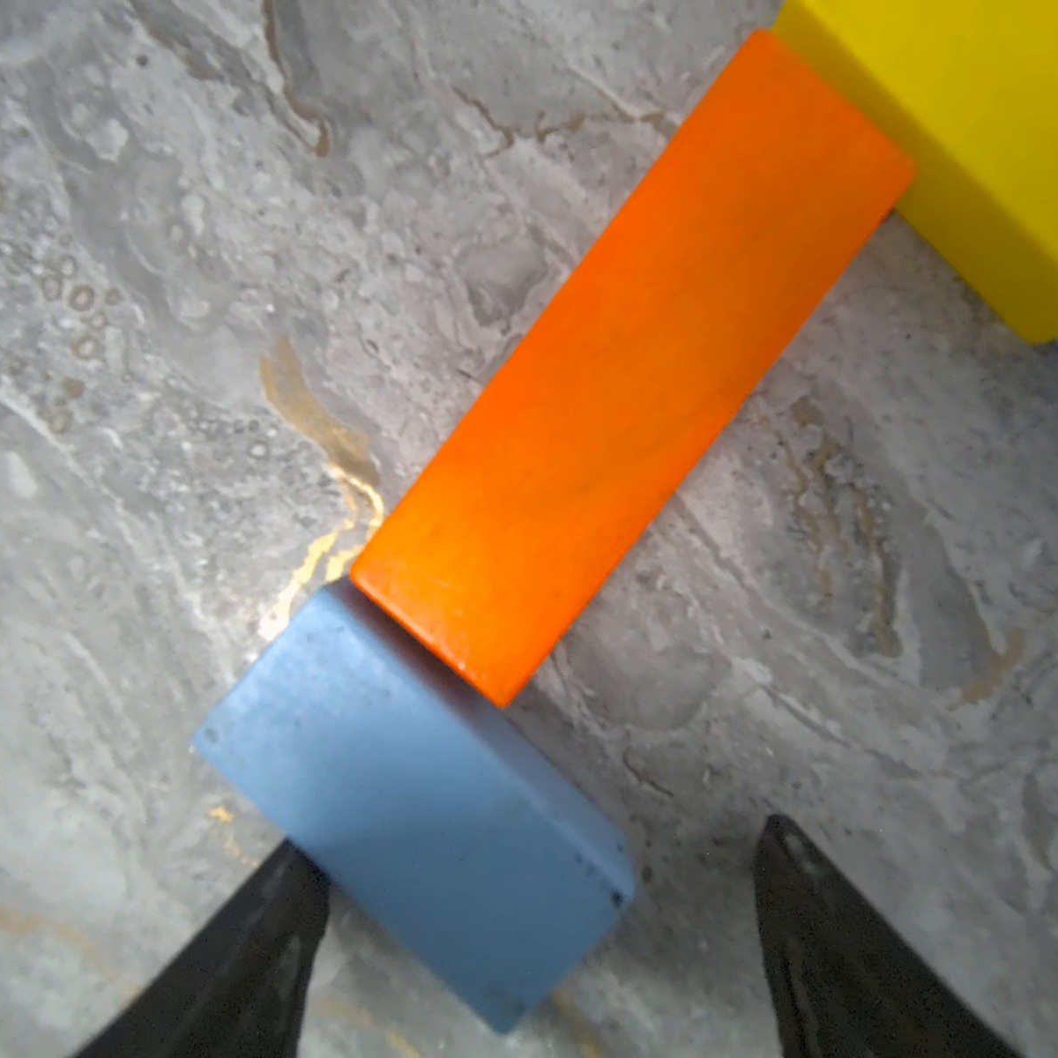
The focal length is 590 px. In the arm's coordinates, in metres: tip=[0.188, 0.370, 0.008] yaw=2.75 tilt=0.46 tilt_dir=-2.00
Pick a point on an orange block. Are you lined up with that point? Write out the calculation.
Orange block: pixel (626, 367)
Spot straight below the gripper: (556, 857)
Error right in the image ≈ 0.008 m
Error up in the image ≈ 0.070 m
Image right, in the arm's axes = (cos(yaw), sin(yaw)) = (cos(2.75), sin(2.75)) = (-0.924, 0.382)
Image up, in the arm's axes = (-sin(yaw), cos(yaw)) = (-0.382, -0.924)
Move = error right × image right + error up × image up = 0.008 × (-0.924, 0.382) + 0.070 × (-0.382, -0.924) = (-0.034, -0.062) m
New position = tip + move = (0.188, 0.370) + (-0.034, -0.062) = (0.154, 0.308) m
Distance to move = √((-0.034)² + (-0.062)²) = 0.071 m
Lined up (within 0.02 m)? 0.071 ≥ 0.02, so no
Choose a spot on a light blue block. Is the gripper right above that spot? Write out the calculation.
Light blue block: pixel (426, 805)
Spot straight below the gripper: (556, 857)
Error right in the image ≈ -0.019 m
Error up in the image ≈ 0.014 m
Image right, in the arm's axes = (cos(yaw), sin(yaw)) = (cos(2.75), sin(2.75)) = (-0.924, 0.382)
Image up, in the arm's axes = (-sin(yaw), cos(yaw)) = (-0.382, -0.924)
Move = error right × image right + error up × image up = -0.019 × (-0.924, 0.382) + 0.014 × (-0.382, -0.924) = (0.012, -0.020) m
New position = tip + move = (0.188, 0.370) + (0.012, -0.020) = (0.200, 0.350) m
Distance to move = √(0.012² + (-0.020)²) = 0.023 m
Lined up (within 0.02 m)? 0.023 ≥ 0.02, so no
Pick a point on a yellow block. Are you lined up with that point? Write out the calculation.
Yellow block: pixel (1039, 155)
Spot straight below the gripper: (556, 857)
Error right in the image ≈ 0.063 m
Error up in the image ≈ 0.096 m
Image right, in the arm's axes = (cos(yaw), sin(yaw)) = (cos(2.75), sin(2.75)) = (-0.924, 0.382)
Image up, in the arm's axes = (-sin(yaw), cos(yaw)) = (-0.382, -0.924)
Move = error right × image right + error up × image up = 0.063 × (-0.924, 0.382) + 0.096 × (-0.382, -0.924) = (-0.095, -0.065) m
New position = tip + move = (0.188, 0.370) + (-0.095, -0.065) = (0.093, 0.305) m
Distance to move = √((-0.095)² + (-0.065)²) = 0.115 m
Lined up (within 0.02 m)? 0.115 ≥ 0.02, so no
